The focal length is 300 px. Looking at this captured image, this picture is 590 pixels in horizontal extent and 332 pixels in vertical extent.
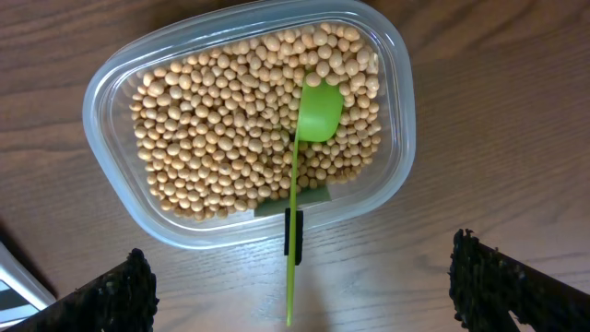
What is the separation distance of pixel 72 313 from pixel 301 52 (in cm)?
13.3

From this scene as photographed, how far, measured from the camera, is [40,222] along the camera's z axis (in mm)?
246

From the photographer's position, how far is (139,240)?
261mm

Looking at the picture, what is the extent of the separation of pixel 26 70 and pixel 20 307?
20.9 centimetres

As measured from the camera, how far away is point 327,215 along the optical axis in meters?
0.174

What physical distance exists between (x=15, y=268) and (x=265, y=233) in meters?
0.230

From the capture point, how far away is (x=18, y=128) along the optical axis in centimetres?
21.2

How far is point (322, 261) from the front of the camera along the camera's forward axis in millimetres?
284

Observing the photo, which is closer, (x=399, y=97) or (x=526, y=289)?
(x=526, y=289)

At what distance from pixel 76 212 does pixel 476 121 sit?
32.9 cm

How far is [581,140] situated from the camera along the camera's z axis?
242mm

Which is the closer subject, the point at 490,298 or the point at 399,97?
the point at 490,298

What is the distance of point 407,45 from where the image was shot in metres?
0.204

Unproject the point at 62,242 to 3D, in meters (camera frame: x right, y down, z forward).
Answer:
(-0.199, 0.067, 0.256)

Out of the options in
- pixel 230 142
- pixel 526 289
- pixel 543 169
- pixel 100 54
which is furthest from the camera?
pixel 543 169

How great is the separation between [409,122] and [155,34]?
0.127 meters

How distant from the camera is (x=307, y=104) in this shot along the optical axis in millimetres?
160

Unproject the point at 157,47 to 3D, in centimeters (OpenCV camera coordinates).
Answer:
(-6.0, -5.2, 13.3)

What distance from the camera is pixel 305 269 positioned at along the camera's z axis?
287 millimetres

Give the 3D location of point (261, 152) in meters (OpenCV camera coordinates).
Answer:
(-0.018, -0.007, 0.175)

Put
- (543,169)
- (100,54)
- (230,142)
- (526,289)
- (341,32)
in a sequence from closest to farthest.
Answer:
1. (526,289)
2. (341,32)
3. (230,142)
4. (100,54)
5. (543,169)

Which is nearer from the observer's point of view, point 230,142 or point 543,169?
point 230,142

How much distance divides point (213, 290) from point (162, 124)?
0.193m
